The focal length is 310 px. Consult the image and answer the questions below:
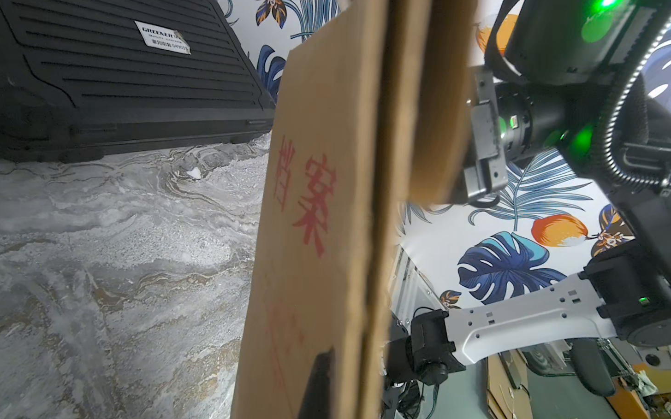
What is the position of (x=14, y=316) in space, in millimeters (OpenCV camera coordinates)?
(-270, 84, 268)

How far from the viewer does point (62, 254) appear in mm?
308

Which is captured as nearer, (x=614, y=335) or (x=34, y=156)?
(x=34, y=156)

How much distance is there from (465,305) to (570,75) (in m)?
0.737

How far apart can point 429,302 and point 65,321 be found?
717 millimetres

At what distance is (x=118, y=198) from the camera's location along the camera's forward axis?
369 mm

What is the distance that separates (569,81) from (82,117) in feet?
1.360

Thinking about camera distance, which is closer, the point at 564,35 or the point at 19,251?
the point at 564,35

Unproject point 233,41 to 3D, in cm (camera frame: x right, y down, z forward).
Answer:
(-18.4, -28.5, 55.3)

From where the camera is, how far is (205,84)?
451mm

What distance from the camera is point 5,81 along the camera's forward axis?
0.891 ft

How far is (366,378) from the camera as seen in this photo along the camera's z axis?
0.261ft

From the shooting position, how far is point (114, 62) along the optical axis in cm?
35.6

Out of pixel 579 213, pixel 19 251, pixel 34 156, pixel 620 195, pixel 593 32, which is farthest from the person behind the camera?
pixel 579 213

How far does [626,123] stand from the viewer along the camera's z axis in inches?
8.18

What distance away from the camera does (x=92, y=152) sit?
13.56 inches

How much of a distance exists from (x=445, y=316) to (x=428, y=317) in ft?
0.097

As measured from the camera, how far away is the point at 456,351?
461 mm

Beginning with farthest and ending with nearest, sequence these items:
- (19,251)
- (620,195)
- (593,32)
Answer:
(19,251), (620,195), (593,32)

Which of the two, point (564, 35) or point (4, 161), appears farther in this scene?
point (4, 161)

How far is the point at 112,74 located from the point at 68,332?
0.255 m

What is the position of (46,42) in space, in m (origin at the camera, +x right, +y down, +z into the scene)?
(-0.291, -0.157, 0.309)

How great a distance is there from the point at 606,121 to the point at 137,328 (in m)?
0.438
